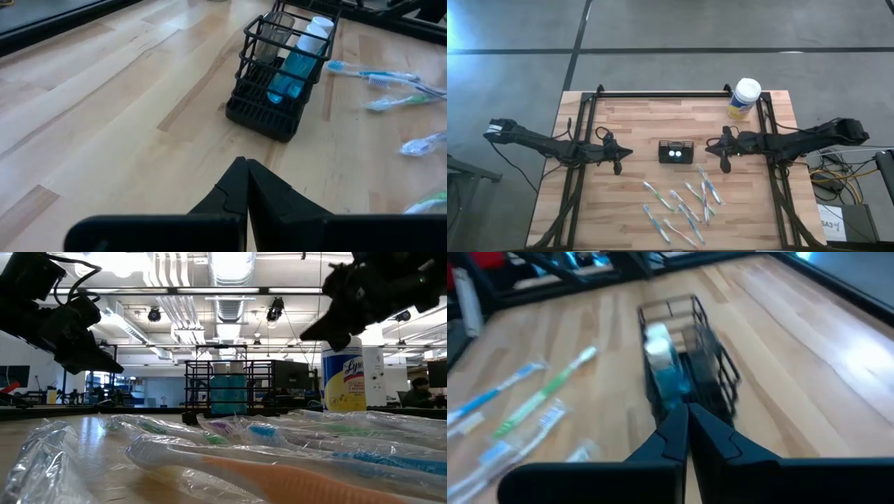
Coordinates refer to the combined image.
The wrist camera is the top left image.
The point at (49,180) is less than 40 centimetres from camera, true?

Yes.

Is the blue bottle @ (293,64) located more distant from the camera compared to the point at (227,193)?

Yes.

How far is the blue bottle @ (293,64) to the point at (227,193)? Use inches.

7.8 inches.

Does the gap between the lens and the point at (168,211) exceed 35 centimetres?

No.

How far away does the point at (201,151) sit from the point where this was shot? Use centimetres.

21.2 centimetres.

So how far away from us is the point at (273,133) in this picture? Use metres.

0.233 metres.

